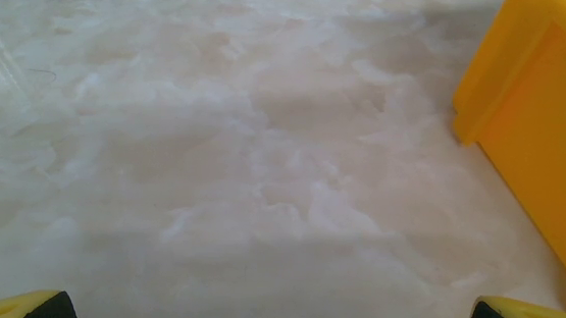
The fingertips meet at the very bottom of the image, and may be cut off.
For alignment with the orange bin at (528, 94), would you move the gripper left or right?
right
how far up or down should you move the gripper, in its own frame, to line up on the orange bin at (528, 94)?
up 3.1 cm
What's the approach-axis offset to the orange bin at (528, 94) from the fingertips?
8.0 cm
